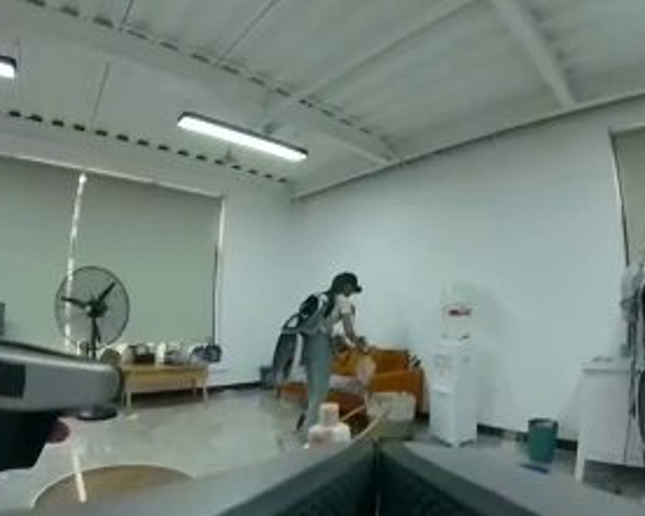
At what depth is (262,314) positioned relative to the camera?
4659 millimetres

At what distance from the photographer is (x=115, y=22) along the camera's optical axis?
76.67 inches

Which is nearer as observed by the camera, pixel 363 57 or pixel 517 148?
pixel 363 57

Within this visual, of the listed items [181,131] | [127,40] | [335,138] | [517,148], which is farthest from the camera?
[181,131]

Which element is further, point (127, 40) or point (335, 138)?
point (335, 138)

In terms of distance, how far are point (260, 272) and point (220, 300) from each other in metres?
0.65

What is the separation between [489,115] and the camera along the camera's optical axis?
107.05 inches

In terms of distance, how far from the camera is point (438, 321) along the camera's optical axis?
3.10 m

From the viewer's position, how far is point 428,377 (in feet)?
10.11

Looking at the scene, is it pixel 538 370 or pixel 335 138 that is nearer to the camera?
pixel 538 370

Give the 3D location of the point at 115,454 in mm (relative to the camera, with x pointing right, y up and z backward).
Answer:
(-1525, -1369, -2208)

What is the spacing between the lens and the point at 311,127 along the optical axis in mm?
2979

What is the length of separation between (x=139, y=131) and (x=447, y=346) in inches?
144.90

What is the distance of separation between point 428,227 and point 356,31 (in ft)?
6.28

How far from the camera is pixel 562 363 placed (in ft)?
7.19

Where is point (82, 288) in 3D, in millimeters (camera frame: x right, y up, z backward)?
(-2267, -265, -3091)

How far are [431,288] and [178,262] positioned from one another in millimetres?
2966

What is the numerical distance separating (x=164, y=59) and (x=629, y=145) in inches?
135.00

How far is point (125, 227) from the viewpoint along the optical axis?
392.7 cm

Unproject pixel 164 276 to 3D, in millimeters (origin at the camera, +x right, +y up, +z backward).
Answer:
(-1886, -211, -4131)

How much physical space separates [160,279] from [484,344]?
3.61 m

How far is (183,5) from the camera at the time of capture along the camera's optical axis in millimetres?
1865

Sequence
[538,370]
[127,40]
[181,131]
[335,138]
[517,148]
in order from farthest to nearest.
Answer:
[181,131] > [335,138] > [517,148] > [538,370] > [127,40]
